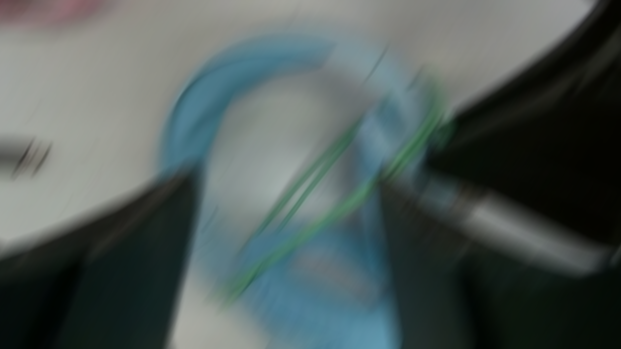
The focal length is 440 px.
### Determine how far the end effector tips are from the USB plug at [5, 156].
9.5 inches

